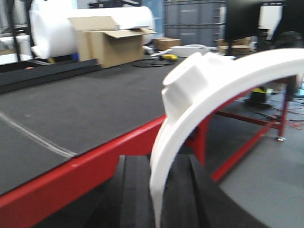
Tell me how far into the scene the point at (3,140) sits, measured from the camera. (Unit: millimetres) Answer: about 883 millimetres
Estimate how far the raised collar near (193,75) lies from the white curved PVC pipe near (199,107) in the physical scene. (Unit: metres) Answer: about 0.012 metres
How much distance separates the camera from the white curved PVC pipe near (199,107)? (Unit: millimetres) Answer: about 95 millimetres
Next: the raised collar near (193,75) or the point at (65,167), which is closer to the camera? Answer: the raised collar near (193,75)
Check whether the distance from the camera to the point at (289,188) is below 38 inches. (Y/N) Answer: N
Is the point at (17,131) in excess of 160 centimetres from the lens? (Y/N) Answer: N
